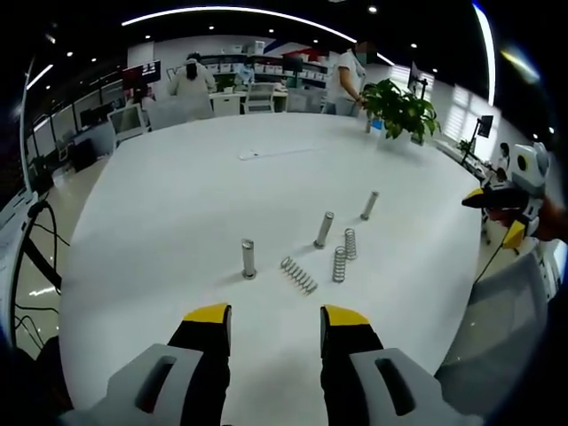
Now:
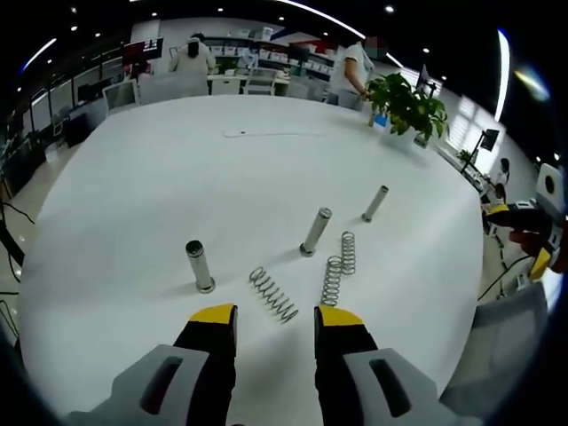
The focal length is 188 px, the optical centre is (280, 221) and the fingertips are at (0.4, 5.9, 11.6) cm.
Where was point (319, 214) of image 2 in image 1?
[326, 216]
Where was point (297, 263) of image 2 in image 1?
[313, 253]
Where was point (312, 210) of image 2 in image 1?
[320, 215]
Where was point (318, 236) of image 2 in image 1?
[326, 233]
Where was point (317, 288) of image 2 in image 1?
[328, 270]
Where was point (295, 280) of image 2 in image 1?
[312, 265]
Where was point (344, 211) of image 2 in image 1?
[346, 212]
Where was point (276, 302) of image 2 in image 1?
[301, 280]
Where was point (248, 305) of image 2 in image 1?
[281, 284]
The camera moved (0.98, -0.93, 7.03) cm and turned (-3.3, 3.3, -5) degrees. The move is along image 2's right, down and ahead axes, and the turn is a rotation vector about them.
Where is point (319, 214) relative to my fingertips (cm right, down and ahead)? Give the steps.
Same point in image 1: (326, 216)
Lens distortion: small
With the camera's turn undone = (326, 216) rotated by (3.3, -3.3, 5) degrees = (316, 209)
Parallax in y = 209 − 214 = -5 px, too small to triangulate
Estimated depth ≈ 15.5 cm
Right of the camera = (x − centre x) × depth / focal length = (319 − 280) × 15.5 / 188 = 3.2 cm
Down from the camera = (y − centre y) × depth / focal length = (214 − 221) × 15.5 / 188 = -0.6 cm
Offset = (right, down, depth) − fingertips = (3.2, -0.6, 15.5) − (0.4, 5.9, 11.6) = (2.8, -6.5, 3.9) cm
If I closed now, would that point be between the fingertips? no
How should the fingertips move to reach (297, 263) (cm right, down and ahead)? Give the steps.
Same point in image 1: (313, 253)
Lens distortion: small
With the camera's turn undone = (313, 253) rotated by (3.3, -3.3, 5) degrees = (299, 244)
Parallax in y = 244 − 263 = -19 px
Pixels from centre = 244 − 221 = 23 px
Depth = (focal length × move down − pixels from centre × move ahead) / parallax = (188 × (-0.93) − 23 × 7.03) / (-19) = (-174.84 − 161.69) / (-19) = -336.53 / (-19) = 17.7 cm
Right of the camera = (x − centre x) × depth / focal length = (297 − 280) × 17.7 / 188 = 1.6 cm
Down from the camera = (y − centre y) × depth / focal length = (263 − 221) × 17.7 / 188 = 4.0 cm
Offset = (right, down, depth) − fingertips = (1.6, 4.0, 17.7) − (0.4, 5.9, 11.6) = (1.2, -1.9, 6.1) cm
If I closed now, would that point be between the fingertips? no
